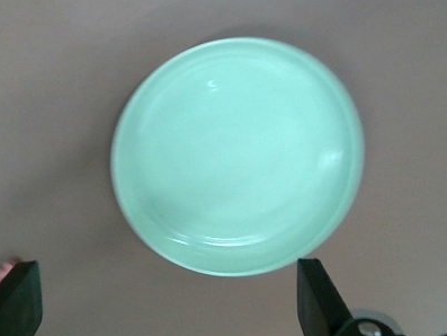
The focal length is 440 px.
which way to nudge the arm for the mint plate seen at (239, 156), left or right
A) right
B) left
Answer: A
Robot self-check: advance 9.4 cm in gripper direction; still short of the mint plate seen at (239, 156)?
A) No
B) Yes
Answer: B
